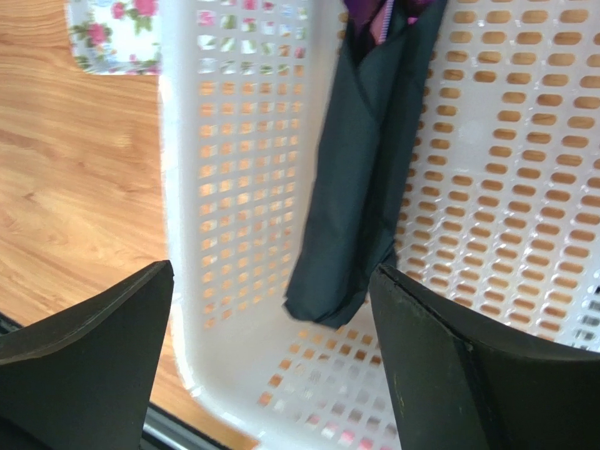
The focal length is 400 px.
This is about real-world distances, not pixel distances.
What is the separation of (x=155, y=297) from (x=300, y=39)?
18.0cm

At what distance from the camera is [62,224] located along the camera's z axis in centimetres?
42.5

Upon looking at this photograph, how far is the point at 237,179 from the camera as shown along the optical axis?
9.13 inches

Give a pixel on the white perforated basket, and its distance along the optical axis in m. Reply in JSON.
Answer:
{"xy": [185, 234], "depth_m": 0.211}

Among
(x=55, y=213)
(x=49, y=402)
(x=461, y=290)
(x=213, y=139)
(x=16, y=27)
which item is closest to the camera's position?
(x=49, y=402)

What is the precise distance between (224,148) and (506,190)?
0.161 meters

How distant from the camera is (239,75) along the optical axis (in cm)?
21.1

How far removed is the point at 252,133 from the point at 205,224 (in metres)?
0.059

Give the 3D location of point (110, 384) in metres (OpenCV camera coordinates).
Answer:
(-0.045, 0.038, 0.092)

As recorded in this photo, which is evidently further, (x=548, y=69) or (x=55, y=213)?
(x=55, y=213)

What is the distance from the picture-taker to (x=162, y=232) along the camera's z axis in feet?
1.194

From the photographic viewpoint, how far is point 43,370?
6.5 cm

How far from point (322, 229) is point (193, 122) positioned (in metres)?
0.098

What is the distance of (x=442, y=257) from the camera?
0.262 meters

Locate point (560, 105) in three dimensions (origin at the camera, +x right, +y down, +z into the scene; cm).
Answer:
(13.3, -6.1, 21.4)

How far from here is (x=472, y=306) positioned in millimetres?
264

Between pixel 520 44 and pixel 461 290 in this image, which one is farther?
pixel 461 290

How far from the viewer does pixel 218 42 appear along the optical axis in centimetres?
19.4
